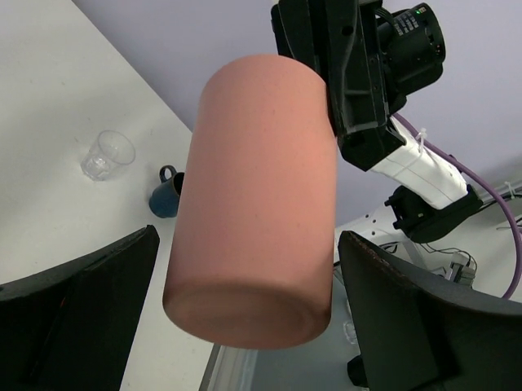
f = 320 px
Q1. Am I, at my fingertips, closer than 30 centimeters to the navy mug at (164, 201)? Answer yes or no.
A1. no

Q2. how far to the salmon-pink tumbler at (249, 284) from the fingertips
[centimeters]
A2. 4.7 centimeters from the fingertips.

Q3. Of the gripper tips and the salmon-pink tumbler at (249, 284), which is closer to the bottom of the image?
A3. The salmon-pink tumbler at (249, 284) is nearer the bottom of the image than the gripper tips.

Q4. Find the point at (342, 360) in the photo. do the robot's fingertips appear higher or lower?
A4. In the photo, the robot's fingertips appear higher than the point at (342, 360).

